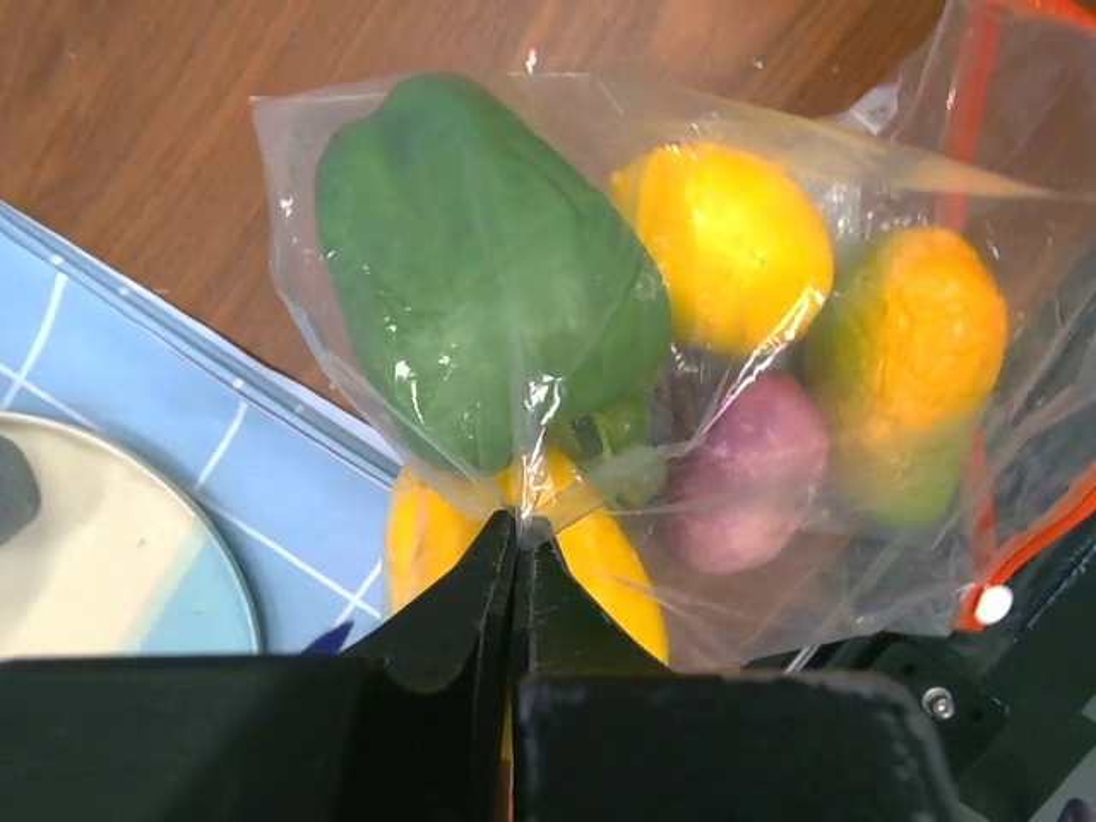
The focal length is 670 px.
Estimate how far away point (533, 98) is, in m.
0.25
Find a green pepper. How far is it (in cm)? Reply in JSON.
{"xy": [504, 300], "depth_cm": 15.3}
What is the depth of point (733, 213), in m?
0.21
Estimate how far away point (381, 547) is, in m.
0.28
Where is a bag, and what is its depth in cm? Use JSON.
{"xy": [747, 286], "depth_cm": 20.8}
